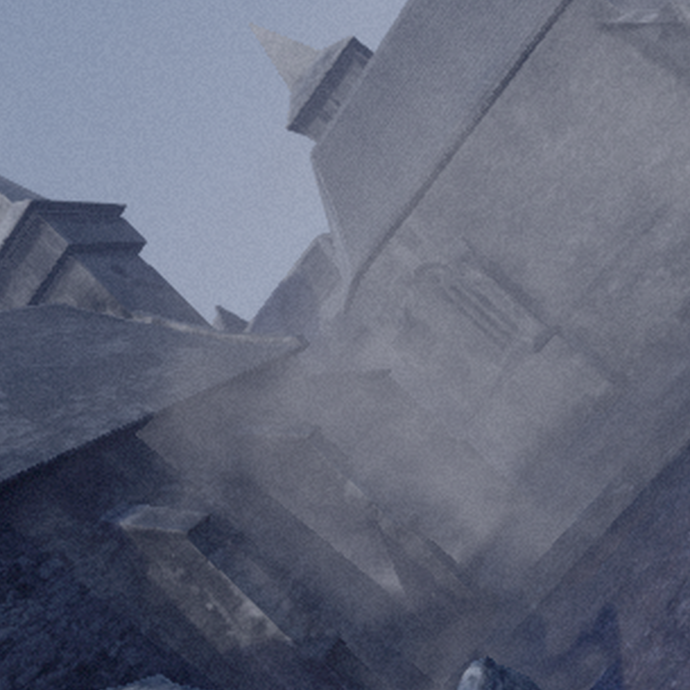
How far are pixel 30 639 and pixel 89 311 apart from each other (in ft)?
43.2

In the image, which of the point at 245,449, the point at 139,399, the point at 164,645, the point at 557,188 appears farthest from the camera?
the point at 557,188

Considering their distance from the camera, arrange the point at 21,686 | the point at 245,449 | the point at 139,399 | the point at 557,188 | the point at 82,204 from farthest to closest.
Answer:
the point at 82,204, the point at 557,188, the point at 245,449, the point at 139,399, the point at 21,686

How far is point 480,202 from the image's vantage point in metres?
20.0

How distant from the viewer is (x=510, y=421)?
20.8 m

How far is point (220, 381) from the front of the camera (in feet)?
49.3

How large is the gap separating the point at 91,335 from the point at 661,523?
44.9 ft

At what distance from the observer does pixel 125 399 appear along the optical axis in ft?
44.9

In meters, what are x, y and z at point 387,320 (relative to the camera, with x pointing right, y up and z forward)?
(1.35, 0.83, 22.87)

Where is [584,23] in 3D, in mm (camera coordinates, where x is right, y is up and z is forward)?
(5911, 7952, 17522)

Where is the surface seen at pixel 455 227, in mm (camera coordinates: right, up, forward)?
(3156, 3391, 20505)

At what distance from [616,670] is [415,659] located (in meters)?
5.54

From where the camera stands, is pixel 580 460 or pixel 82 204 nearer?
pixel 580 460

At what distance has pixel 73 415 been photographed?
12.7 m

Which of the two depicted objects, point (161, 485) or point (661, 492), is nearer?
point (661, 492)

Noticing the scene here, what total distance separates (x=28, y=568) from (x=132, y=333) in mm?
10149

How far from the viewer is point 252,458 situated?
47.8ft

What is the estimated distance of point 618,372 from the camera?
64.0ft

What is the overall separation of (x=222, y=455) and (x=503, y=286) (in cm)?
933

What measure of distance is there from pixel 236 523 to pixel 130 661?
358cm

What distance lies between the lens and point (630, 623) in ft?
28.9

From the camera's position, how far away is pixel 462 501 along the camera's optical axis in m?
18.3

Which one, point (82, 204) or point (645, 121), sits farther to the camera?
point (82, 204)
